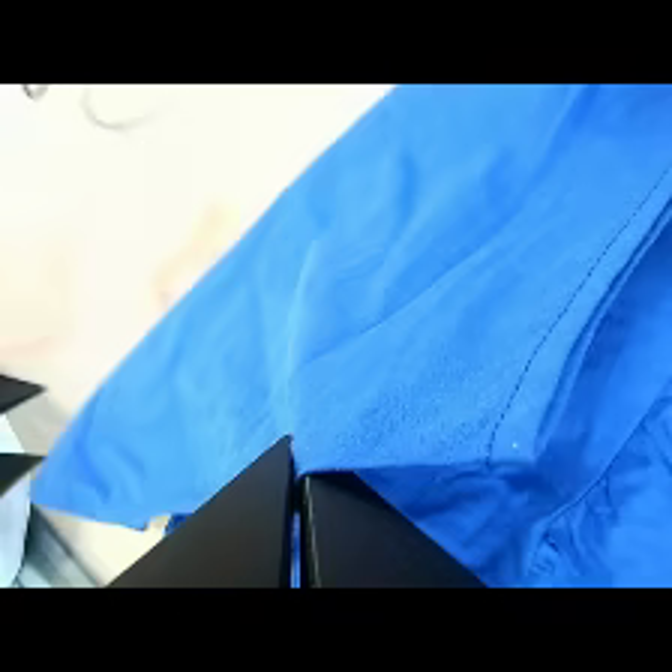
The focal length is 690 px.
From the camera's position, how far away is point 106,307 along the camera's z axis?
47.4 cm

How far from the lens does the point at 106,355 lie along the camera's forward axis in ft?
1.53

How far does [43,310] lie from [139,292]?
0.418ft

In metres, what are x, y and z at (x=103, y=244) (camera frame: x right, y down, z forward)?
(-0.131, -0.089, 0.481)

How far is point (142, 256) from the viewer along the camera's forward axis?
1.471 feet

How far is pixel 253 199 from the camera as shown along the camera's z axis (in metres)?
0.38

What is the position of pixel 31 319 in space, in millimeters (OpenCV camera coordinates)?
(-205, -41, 545)

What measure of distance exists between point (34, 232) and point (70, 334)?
0.357ft

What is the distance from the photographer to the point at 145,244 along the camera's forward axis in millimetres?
447

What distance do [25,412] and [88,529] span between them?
0.402ft

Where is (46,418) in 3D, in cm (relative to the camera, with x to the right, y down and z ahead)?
(-18.3, 3.5, 51.6)

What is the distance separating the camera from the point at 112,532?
1.475 ft

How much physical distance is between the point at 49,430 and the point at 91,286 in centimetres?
11.2

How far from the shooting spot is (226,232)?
393 millimetres

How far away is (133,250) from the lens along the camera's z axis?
1.497 ft

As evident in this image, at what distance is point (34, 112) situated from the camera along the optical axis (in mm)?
562

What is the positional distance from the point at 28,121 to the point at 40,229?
0.10 m

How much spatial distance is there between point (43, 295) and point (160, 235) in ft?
0.49
